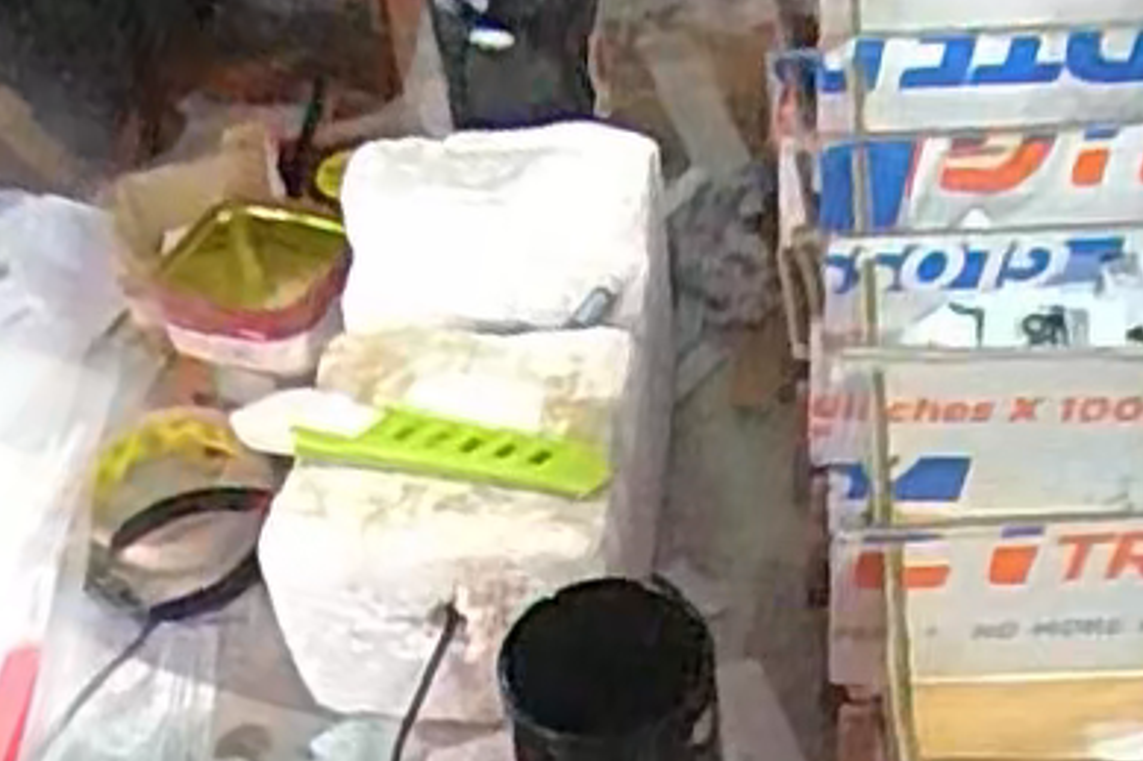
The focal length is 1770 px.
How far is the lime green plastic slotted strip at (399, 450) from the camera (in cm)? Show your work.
Edge pixels: (233, 414), (610, 468)
True span: about 15.7 cm
Apparent span = sqrt((610 - 233)^2 + (468 - 414)^2) = 381 px
Distance from the camera = focal length * true span / apparent span = 1770 * 15.7 / 381 = 72.9 cm
